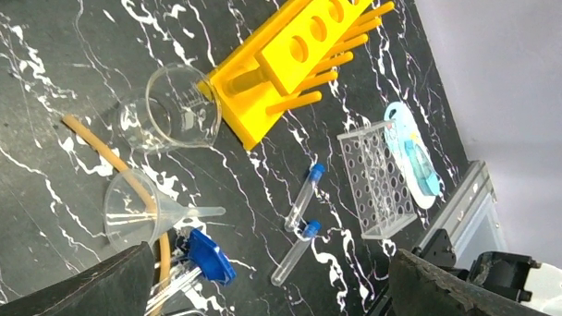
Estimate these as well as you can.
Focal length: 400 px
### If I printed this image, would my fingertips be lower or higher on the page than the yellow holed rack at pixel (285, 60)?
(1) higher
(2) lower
2

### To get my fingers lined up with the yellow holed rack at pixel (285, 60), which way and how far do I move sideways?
11 millimetres to the right

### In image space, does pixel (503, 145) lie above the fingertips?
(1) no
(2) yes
2

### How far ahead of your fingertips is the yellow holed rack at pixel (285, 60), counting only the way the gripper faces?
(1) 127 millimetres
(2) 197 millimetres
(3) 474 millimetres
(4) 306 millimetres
2

